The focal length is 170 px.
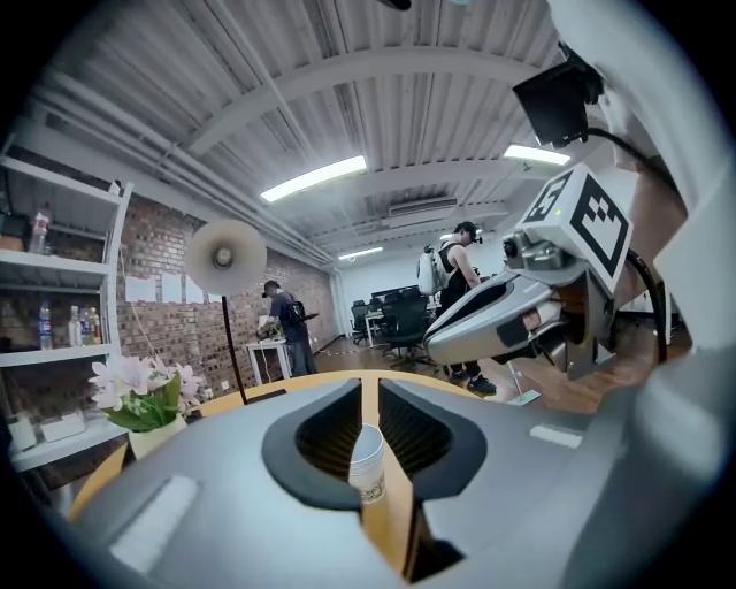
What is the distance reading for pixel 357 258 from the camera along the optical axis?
5.122 meters

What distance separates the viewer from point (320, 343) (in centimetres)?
411.5

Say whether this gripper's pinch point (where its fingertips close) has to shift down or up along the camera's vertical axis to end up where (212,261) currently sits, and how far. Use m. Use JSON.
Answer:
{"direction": "up", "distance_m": 0.116}

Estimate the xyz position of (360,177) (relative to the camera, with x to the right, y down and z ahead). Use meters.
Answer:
(-0.082, -1.711, 2.252)

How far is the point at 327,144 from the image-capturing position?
1631 millimetres

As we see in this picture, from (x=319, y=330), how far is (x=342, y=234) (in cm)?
240.7

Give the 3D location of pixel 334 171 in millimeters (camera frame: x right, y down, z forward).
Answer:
(-312, -1194, 1466)

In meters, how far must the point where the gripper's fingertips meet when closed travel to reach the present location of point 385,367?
2.646

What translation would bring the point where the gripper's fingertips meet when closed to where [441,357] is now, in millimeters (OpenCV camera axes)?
(47, -7, 7)

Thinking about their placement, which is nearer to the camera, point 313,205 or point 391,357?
point 313,205

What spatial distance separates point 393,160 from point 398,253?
3010 millimetres

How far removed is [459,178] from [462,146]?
477 millimetres

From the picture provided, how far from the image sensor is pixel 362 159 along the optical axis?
136.1cm

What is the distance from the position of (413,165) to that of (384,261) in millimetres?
2999

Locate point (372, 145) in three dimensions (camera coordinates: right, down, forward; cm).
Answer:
(7.3, -185.3, 175.8)

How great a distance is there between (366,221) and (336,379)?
11.468 ft

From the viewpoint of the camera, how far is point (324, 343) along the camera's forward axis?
4.348m

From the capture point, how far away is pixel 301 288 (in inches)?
149.20

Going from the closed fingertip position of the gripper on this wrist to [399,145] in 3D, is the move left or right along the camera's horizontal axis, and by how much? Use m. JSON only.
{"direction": "right", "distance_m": 0.421}

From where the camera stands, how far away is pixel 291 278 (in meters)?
3.429

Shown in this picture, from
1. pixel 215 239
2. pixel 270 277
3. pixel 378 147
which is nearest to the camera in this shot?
pixel 215 239

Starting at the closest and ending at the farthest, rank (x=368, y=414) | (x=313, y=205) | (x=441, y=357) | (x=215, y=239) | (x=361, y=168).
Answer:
(x=441, y=357)
(x=215, y=239)
(x=368, y=414)
(x=361, y=168)
(x=313, y=205)

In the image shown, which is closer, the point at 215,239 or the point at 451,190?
the point at 215,239

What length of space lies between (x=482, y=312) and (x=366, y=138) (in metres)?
2.409

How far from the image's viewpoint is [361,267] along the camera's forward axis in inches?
202.73

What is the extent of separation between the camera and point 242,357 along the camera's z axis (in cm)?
183.6

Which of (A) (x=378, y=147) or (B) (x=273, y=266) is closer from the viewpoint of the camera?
(A) (x=378, y=147)
